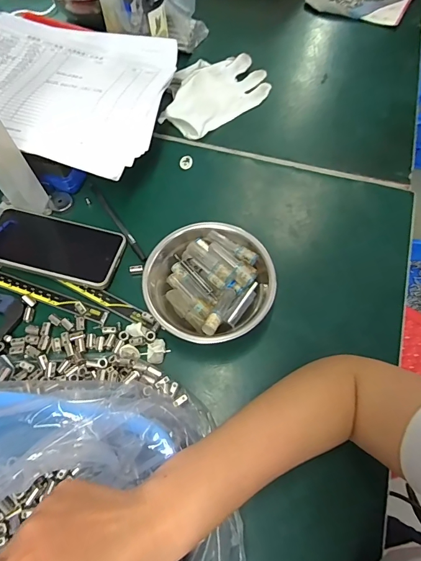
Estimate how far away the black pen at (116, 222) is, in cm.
44.3
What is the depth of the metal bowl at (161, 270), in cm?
39.1
